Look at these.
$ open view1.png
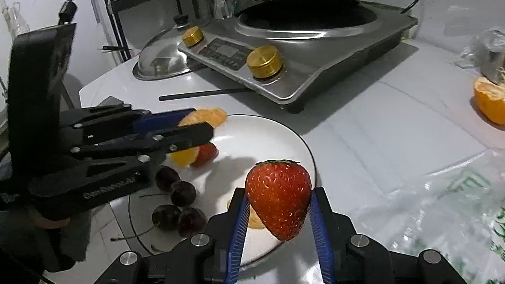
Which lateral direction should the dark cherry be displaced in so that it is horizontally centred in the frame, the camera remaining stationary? Right.
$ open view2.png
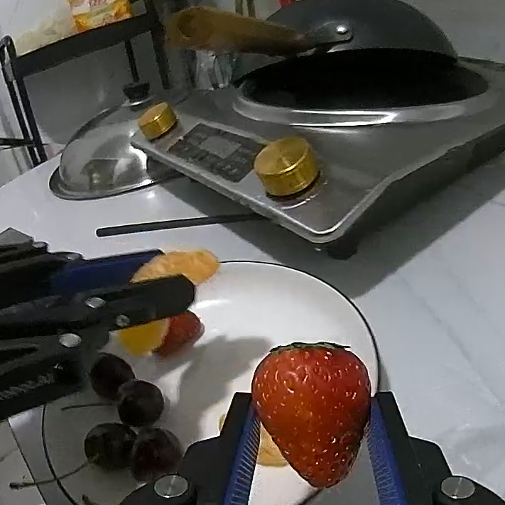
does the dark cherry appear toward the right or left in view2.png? Left.
